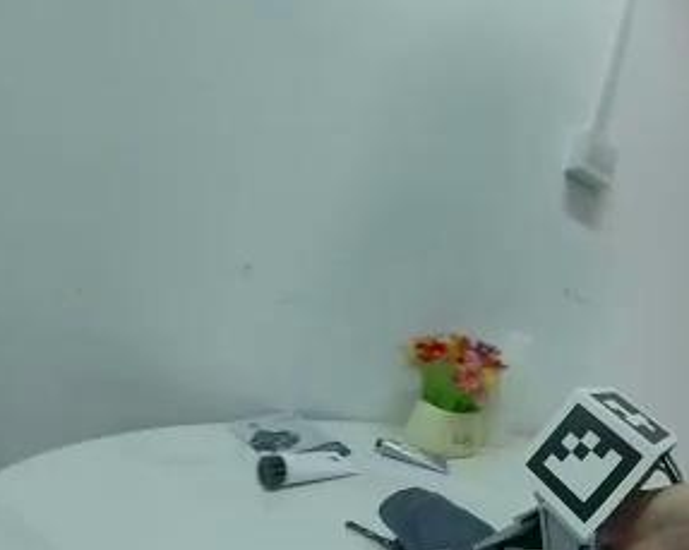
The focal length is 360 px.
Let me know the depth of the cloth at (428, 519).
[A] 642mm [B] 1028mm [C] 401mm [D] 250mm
D
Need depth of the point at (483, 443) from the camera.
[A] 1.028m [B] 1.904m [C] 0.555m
C
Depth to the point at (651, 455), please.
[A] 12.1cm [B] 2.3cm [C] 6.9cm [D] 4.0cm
A
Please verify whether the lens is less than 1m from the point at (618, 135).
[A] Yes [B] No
A
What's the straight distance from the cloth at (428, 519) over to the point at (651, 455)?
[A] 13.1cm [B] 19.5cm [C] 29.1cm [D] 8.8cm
B
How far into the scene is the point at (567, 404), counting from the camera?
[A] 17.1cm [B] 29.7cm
A
